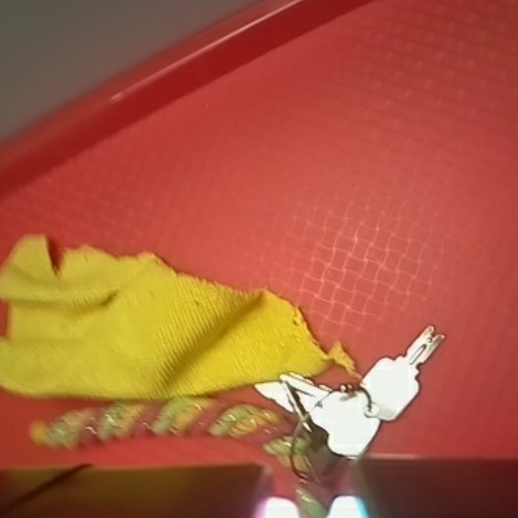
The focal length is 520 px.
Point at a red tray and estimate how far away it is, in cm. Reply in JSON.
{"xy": [423, 138], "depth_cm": 25.1}
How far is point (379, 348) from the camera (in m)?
0.25
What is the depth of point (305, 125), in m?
0.26
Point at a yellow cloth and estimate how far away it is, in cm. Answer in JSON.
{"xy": [124, 329], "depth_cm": 23.7}
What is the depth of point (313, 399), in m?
0.25
